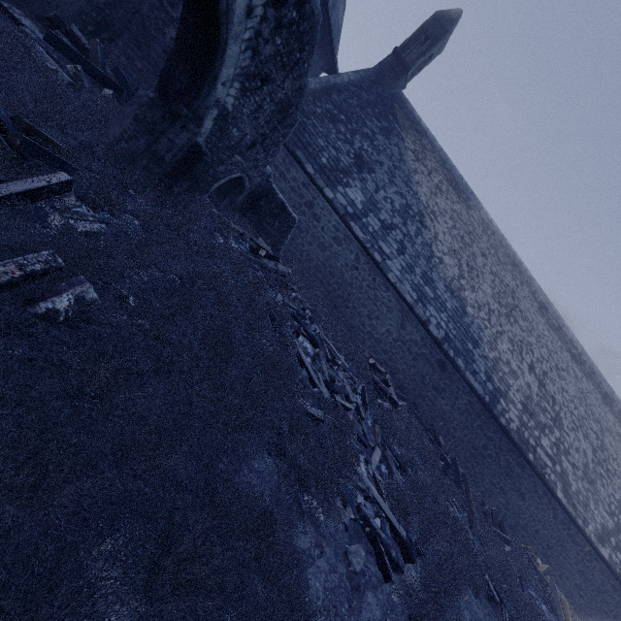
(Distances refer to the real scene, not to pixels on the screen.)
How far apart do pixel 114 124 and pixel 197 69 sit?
178 cm

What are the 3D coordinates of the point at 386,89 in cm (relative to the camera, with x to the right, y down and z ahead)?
(383, -1110, 1562)

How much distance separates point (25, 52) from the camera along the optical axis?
495 centimetres

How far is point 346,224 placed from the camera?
11.9 metres

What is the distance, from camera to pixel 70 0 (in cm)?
671

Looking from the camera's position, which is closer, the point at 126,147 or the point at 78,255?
the point at 78,255

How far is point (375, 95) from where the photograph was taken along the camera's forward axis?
15.0 meters

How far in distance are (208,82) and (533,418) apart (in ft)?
55.0

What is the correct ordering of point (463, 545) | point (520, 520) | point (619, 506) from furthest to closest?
point (619, 506)
point (520, 520)
point (463, 545)

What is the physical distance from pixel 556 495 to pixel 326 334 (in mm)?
12446

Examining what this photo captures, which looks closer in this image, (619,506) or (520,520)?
(520,520)

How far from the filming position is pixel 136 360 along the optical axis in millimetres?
3059

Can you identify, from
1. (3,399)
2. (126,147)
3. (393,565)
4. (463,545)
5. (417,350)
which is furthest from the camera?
(417,350)

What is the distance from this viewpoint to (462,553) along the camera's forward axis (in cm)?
722

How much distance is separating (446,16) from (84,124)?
17.9m

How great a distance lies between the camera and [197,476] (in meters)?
2.79

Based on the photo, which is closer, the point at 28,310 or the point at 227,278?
the point at 28,310

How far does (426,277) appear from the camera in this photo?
13.1m

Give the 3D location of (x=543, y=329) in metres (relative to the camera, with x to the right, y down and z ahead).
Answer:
(12.55, 1.02, 16.70)

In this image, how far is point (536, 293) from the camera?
1738 centimetres

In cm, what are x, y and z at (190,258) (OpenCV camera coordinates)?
(-214, -93, 554)

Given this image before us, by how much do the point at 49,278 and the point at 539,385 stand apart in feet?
60.2

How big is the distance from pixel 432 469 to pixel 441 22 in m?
19.5
